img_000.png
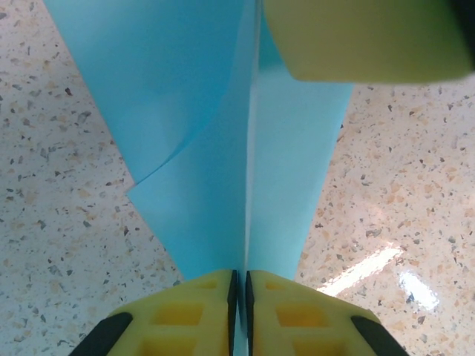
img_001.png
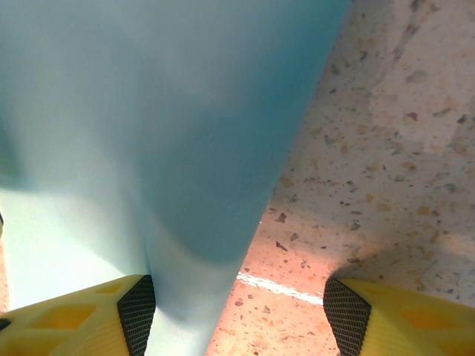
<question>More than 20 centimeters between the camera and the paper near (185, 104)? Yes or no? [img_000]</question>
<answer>No.</answer>
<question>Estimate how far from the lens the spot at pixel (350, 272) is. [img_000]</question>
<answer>Roughly 11.1 centimeters.</answer>
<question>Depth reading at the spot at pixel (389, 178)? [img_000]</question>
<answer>11.4 centimeters from the camera.</answer>
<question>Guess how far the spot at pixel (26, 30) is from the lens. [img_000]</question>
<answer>About 11.6 centimeters from the camera.</answer>
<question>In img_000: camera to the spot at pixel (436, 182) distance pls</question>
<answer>About 11.5 centimeters from the camera.</answer>
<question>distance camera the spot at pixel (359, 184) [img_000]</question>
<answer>The depth is 11.4 centimeters.</answer>
